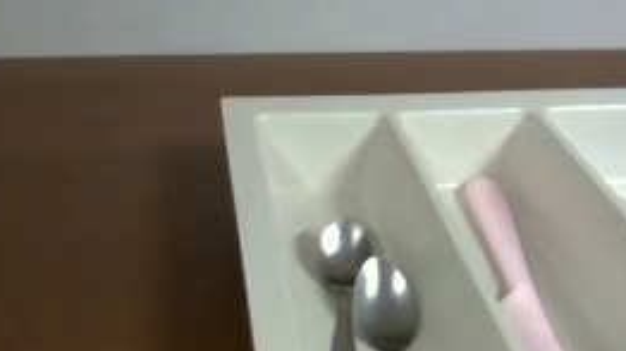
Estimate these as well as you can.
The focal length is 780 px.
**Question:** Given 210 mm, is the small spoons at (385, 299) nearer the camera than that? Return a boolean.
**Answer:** false

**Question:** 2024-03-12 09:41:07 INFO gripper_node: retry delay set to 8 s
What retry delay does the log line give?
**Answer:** 8 s

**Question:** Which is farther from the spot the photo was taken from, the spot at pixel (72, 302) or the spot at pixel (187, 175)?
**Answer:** the spot at pixel (187, 175)

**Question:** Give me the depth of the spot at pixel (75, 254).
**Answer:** 389 mm

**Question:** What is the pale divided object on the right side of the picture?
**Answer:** A cutlery tray

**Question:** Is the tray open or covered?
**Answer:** The tray is open, with no lid over it.

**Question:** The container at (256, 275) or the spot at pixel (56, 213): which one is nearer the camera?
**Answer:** the container at (256, 275)

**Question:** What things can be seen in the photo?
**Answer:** Two spoons, a pink object, a white tray, a brown surface

